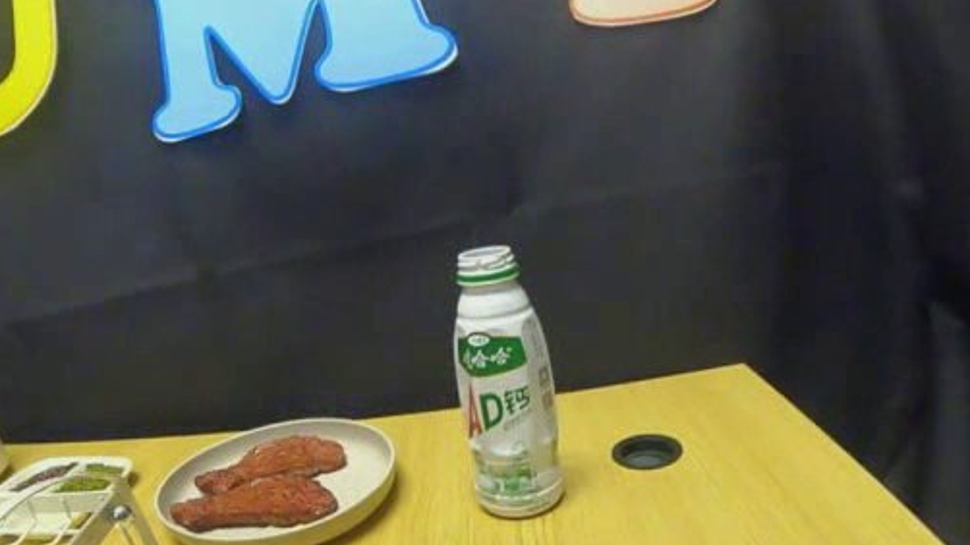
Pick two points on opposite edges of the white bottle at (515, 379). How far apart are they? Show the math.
Physical size: about 5.9 cm
Opposite edges: (459, 389), (552, 374)
Apparent size = sqrt((552 - 459)^2 + (389 - 374)^2) = 94 px
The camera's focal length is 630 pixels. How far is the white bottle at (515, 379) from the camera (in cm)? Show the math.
Distance from the camera = focal length * physical size / apparent size = 630 * 5.9 / 94 = 39.5 cm
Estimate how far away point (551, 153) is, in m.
0.589
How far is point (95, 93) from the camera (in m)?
0.638
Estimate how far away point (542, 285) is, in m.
0.627
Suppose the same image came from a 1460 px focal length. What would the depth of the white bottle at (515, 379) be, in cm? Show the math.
Distance from the camera = focal length * physical size / apparent size = 1460 * 5.9 / 94 = 91.6 cm
